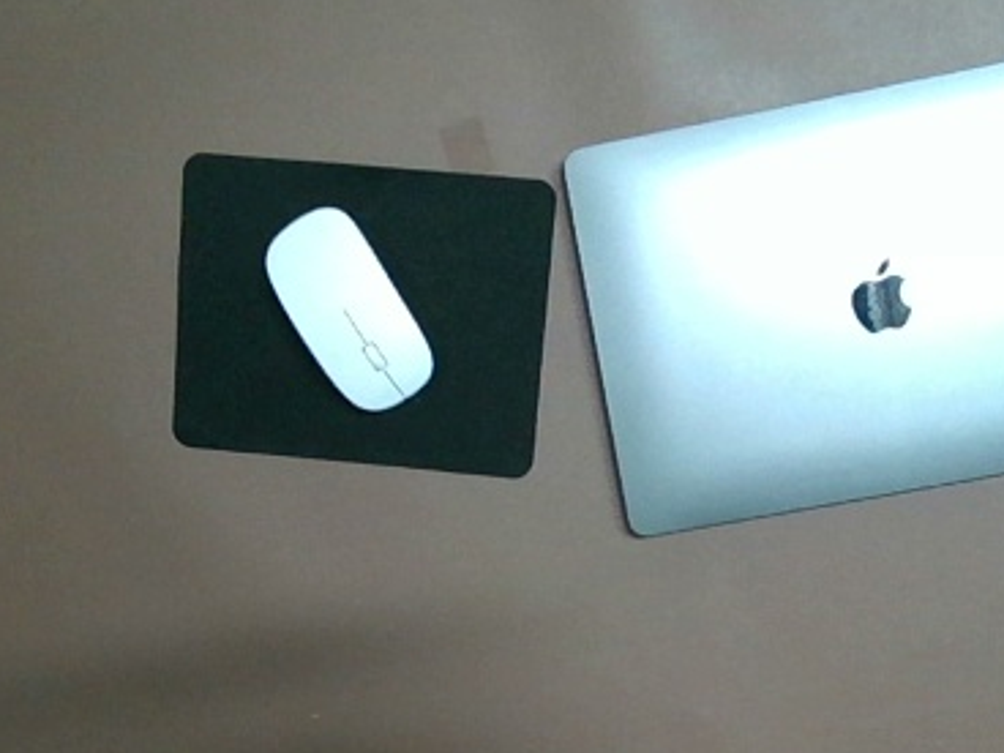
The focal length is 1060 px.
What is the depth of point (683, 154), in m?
0.558
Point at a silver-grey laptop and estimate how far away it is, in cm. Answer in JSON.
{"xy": [901, 287], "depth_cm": 56.1}
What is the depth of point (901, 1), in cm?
54.5
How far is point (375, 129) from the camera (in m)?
0.572
